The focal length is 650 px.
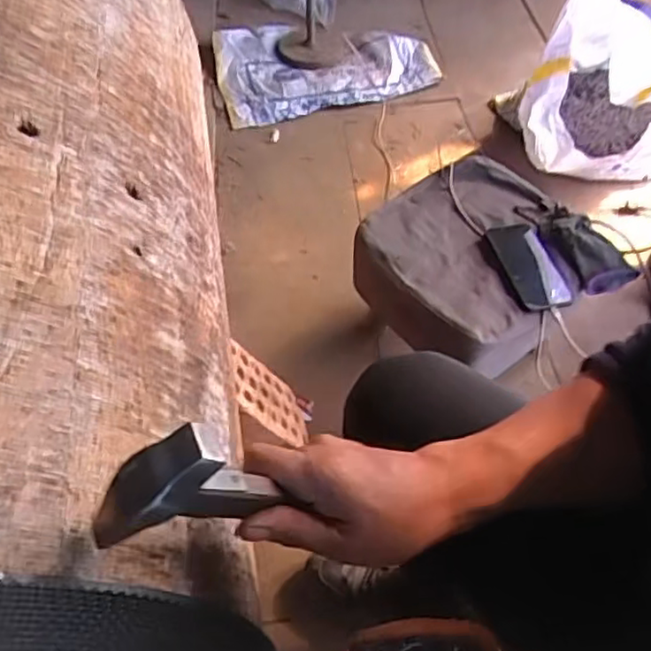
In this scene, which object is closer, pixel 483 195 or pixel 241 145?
pixel 483 195

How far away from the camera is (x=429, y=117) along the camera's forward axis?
1.492m

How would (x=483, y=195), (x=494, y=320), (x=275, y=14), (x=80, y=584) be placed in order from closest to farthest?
(x=80, y=584)
(x=494, y=320)
(x=483, y=195)
(x=275, y=14)

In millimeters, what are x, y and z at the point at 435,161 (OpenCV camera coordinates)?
(238, -354, 1401)

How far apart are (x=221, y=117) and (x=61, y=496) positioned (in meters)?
1.261

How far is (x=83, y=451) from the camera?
1.163ft

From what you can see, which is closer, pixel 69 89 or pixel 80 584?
pixel 80 584

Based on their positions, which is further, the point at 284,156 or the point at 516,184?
the point at 284,156

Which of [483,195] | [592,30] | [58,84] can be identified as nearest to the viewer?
[58,84]

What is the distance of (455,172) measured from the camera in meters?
1.027

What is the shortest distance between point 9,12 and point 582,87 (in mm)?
1325

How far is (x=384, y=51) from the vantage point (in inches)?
63.60

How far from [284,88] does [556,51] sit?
60.3 cm

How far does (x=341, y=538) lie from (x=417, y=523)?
46mm

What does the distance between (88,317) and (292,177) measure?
3.325 feet

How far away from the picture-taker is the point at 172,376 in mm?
453

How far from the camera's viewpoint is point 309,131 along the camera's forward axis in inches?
57.56

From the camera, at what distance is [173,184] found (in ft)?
1.931

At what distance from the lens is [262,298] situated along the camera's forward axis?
1184mm

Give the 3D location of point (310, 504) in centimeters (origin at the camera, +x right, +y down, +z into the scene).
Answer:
(-0.9, 10.4, 37.8)

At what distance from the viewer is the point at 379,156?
4.665ft

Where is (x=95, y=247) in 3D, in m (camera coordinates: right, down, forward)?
(-0.159, -0.054, 0.447)

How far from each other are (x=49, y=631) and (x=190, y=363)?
222mm
